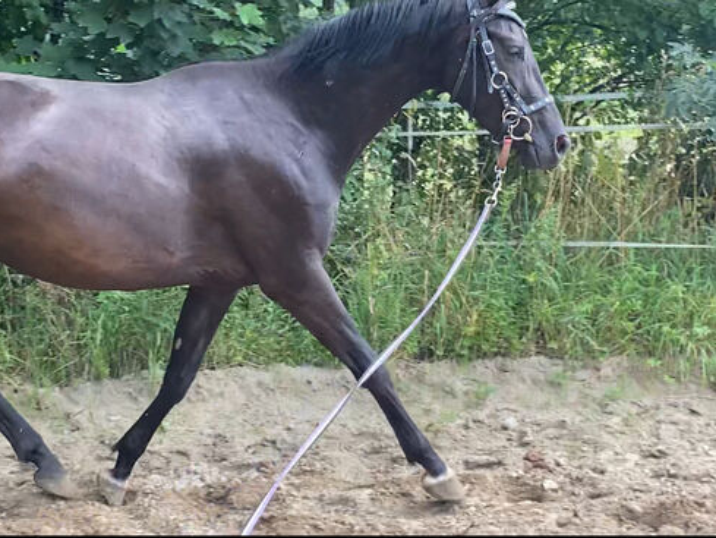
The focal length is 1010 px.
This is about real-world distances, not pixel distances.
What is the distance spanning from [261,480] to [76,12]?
2703mm

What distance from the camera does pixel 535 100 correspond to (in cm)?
389

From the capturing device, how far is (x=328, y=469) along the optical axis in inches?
181

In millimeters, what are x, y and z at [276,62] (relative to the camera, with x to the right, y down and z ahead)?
(-328, -827, 4026)

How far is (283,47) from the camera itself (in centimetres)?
406

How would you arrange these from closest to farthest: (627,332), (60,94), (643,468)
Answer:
(60,94) → (643,468) → (627,332)

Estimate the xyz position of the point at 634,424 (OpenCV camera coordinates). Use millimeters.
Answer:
(1395, 782, 5072)

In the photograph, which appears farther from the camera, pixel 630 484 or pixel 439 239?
pixel 439 239

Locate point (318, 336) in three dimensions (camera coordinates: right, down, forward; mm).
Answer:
(-153, 260, 3880)

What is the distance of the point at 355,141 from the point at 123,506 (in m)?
1.77

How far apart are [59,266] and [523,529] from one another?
192 centimetres

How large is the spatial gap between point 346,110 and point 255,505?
1.63 m

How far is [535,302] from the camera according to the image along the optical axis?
19.1 ft

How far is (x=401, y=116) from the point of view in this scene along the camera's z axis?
706 cm

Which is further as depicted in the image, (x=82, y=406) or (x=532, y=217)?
(x=532, y=217)

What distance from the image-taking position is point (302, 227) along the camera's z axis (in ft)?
12.4

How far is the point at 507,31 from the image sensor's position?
3873 mm

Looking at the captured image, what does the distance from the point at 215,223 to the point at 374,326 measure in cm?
206

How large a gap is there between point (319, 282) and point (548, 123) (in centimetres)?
107

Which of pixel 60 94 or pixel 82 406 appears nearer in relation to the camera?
pixel 60 94

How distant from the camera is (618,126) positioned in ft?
21.7

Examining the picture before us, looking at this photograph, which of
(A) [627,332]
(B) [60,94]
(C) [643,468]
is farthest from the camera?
(A) [627,332]

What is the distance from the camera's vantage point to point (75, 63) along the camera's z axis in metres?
5.46
